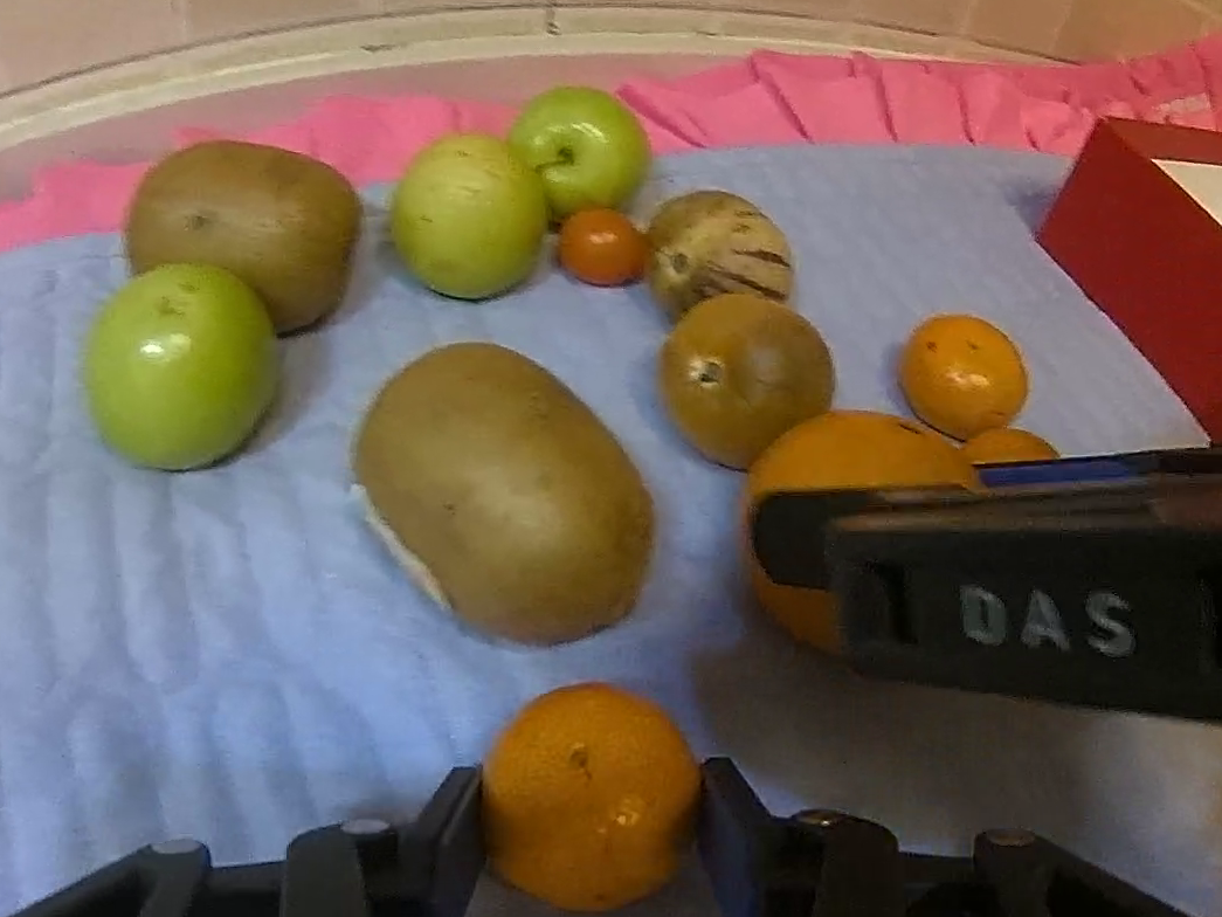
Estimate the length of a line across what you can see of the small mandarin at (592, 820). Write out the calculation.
Real size ≈ 3.6 cm
Opposite edges: (592, 684), (592, 912)
Apparent size = 912 − 684 = 228 px
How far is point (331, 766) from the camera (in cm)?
16.4
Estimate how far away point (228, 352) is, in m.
0.179
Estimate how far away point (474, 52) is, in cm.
29.9
